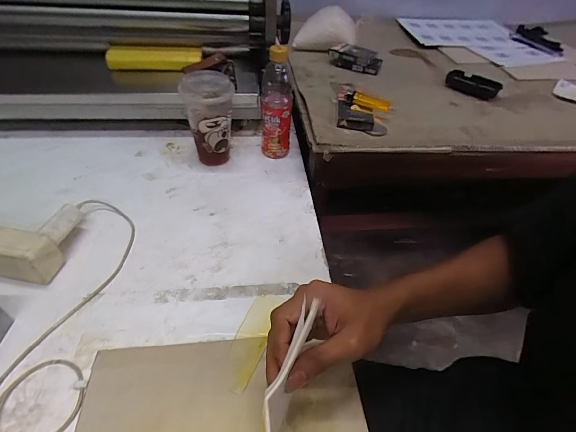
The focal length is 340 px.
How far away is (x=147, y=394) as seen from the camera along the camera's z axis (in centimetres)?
34.6

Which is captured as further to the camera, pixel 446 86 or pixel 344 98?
pixel 446 86

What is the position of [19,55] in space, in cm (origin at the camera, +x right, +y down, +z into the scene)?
(-59.7, -35.7, 74.8)

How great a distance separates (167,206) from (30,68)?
0.549m

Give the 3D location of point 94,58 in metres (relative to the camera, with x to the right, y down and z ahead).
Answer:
(-0.435, -0.355, 0.757)

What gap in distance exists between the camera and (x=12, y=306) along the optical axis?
0.412m

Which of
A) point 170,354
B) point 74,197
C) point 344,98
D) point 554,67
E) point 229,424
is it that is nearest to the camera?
point 229,424

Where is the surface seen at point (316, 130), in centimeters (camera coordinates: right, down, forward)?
(4.8, -14.1, 55.8)

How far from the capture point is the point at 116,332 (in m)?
0.392

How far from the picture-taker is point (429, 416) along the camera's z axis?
1.349ft

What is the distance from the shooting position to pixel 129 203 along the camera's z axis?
1.788ft

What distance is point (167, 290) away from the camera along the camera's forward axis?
0.436 metres

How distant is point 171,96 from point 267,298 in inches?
16.93

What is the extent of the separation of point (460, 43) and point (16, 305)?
44.35 inches

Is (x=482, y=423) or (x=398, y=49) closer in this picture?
(x=482, y=423)

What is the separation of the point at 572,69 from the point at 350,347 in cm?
97.0

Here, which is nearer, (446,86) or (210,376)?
(210,376)

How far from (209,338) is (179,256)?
13.6cm

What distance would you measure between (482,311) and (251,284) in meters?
0.285

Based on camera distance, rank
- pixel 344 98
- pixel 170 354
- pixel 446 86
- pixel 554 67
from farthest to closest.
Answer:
pixel 554 67, pixel 446 86, pixel 344 98, pixel 170 354

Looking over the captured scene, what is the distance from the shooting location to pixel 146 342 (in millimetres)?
386

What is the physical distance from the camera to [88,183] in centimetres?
58.6

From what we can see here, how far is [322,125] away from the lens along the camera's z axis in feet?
1.875
